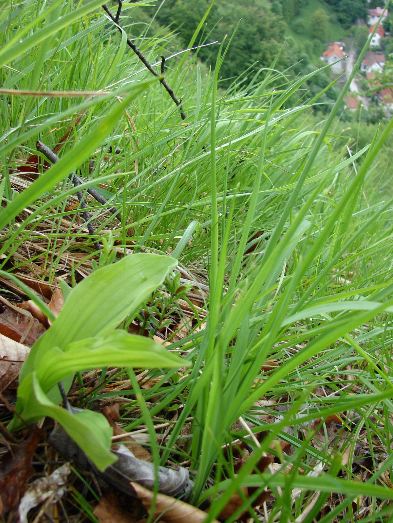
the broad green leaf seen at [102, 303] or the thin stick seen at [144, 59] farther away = thin stick
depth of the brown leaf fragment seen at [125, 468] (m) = 0.197
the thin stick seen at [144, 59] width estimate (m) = 0.005
